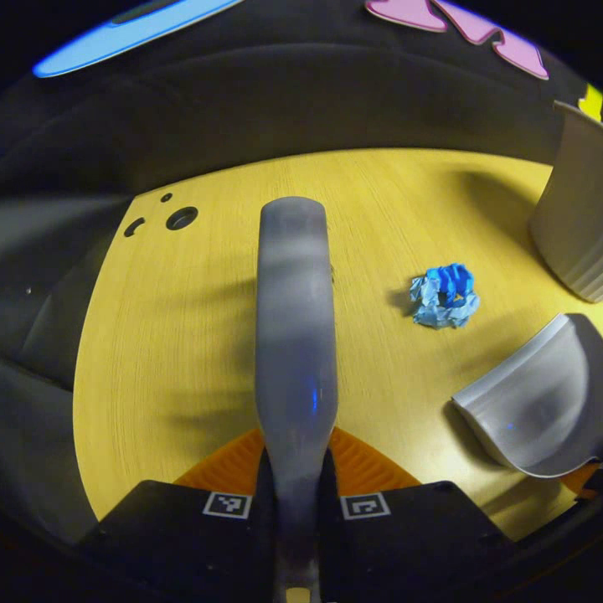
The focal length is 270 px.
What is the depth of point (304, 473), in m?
0.092
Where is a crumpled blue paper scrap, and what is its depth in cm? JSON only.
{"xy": [444, 296], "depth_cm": 22.3}
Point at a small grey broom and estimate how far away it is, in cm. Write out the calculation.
Location: (293, 318)
Edge pixels: (255, 399), (337, 399)
Size in pixels = 337 - 255 = 82 px
Physical size: about 3.4 cm
Depth = focal length * physical size / size in pixels = 270 * 3.4 / 82 = 11.2 cm
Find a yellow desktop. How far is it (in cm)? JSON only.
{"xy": [166, 352], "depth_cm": 24.5}
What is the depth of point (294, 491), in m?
0.088
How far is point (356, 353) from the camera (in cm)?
22.7
